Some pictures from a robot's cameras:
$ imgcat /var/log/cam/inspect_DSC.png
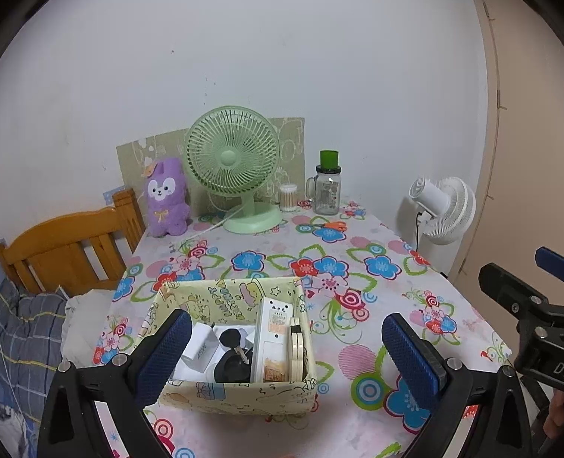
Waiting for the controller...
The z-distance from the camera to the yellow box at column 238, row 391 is six inches.
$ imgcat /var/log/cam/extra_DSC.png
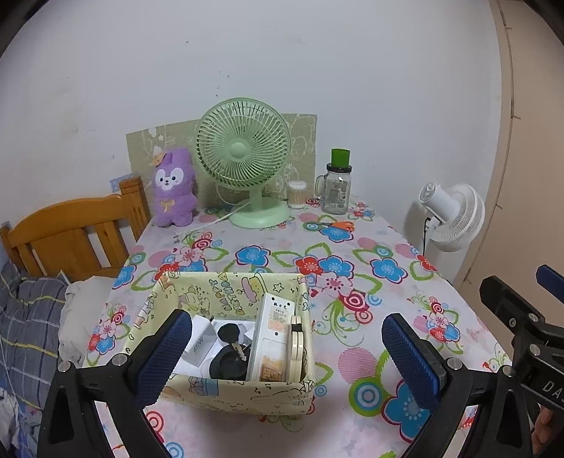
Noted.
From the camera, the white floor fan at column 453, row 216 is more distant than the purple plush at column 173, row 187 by five inches.
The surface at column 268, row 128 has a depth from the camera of seventeen inches.
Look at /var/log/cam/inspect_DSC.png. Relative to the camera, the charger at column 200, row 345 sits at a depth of ten inches.
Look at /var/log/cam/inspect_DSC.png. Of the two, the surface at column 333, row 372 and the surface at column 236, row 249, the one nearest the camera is the surface at column 333, row 372.
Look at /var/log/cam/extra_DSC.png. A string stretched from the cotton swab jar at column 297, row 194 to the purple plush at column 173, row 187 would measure fourteen inches.
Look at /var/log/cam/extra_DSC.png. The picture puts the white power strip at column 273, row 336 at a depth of ten inches.
